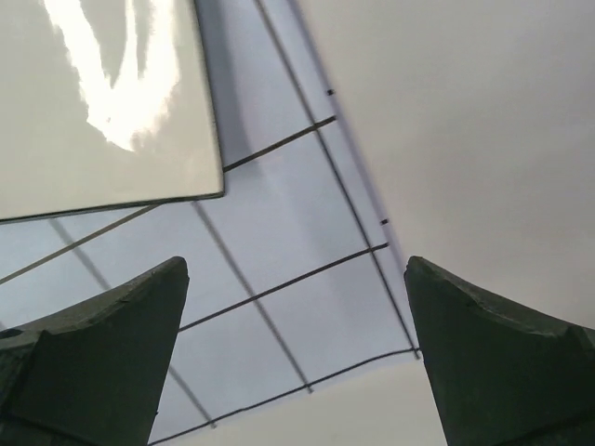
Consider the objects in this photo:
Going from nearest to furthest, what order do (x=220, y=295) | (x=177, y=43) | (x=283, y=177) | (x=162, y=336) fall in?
(x=162, y=336)
(x=177, y=43)
(x=283, y=177)
(x=220, y=295)

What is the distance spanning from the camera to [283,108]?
19.5cm

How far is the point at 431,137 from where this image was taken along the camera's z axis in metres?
0.20

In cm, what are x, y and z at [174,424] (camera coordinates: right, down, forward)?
(-9.8, 15.7, 28.0)

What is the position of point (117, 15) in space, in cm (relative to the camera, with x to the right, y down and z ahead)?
(-8.7, -9.9, 17.2)

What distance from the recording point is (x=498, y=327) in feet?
0.27

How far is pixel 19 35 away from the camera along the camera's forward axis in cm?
17.4

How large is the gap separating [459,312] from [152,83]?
0.568 feet

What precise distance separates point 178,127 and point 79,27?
0.209 ft

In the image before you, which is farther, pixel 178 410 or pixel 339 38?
pixel 178 410

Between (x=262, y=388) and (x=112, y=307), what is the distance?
8.03 inches

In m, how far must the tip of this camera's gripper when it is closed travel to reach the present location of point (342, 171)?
0.08

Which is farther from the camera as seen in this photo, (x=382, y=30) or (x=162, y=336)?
(x=382, y=30)

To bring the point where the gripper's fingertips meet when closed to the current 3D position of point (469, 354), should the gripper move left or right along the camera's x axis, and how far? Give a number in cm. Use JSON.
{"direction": "right", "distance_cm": 4.7}

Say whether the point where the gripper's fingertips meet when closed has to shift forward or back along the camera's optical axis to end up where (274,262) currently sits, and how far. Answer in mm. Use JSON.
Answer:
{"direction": "forward", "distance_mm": 80}

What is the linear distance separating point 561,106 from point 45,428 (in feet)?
0.83

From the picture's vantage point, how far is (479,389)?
0.296 ft

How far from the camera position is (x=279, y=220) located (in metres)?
0.22

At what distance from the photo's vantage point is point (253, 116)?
196 millimetres

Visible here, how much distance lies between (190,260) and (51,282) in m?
0.09

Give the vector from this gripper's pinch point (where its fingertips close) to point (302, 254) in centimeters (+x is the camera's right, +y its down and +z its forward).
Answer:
(0.3, 0.3, 7.8)

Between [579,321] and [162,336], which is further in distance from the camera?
[579,321]

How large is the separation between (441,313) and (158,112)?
0.16 meters

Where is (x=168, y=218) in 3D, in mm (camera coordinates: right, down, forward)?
(-79, -2, 217)

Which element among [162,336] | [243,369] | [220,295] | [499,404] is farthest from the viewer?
[243,369]

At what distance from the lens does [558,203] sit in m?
0.22

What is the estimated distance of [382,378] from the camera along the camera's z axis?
0.874 ft
